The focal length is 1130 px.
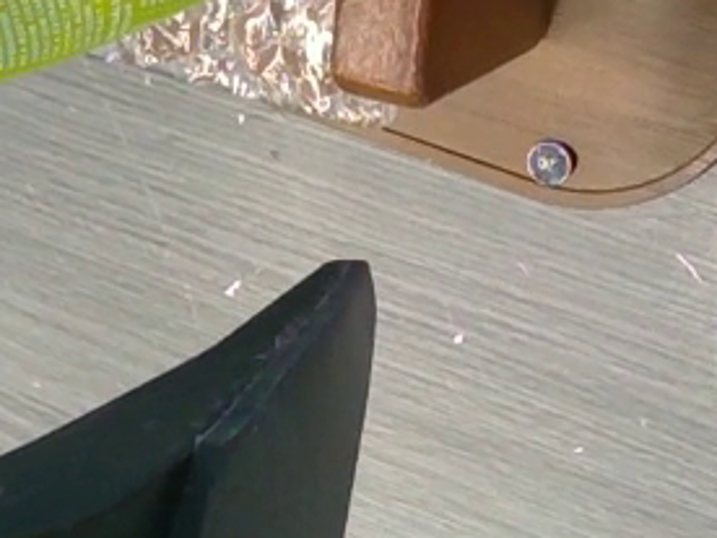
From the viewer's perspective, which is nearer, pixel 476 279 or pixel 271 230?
pixel 476 279

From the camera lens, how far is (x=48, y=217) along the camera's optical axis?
40.7 cm

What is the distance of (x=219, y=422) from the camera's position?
0.096 metres

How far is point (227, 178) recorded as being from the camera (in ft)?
1.207

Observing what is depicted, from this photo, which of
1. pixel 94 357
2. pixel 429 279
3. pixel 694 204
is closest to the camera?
pixel 694 204

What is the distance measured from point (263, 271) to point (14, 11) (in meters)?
0.211

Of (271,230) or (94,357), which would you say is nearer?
(271,230)

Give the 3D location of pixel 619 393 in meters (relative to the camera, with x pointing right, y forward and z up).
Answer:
(0.078, 0.331, -0.037)

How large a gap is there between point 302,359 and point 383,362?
0.254 metres

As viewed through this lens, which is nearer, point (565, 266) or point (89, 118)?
point (565, 266)

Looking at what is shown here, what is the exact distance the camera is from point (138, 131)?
14.84 inches

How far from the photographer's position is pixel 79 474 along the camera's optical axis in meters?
0.084

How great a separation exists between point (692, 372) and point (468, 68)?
5.26 inches

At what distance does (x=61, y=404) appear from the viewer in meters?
0.435

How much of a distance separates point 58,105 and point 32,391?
0.112m

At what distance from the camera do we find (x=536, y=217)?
323mm

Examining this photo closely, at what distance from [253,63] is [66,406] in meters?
0.234

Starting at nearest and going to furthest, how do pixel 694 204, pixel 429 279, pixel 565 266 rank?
pixel 694 204
pixel 565 266
pixel 429 279

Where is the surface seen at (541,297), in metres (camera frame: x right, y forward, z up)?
(0.055, 0.331, -0.008)

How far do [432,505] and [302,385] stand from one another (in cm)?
27.3

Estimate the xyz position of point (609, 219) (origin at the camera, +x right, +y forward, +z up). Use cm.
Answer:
(7.1, 31.3, 1.4)

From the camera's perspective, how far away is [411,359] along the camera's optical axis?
0.360 m

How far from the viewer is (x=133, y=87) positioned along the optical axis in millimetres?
372
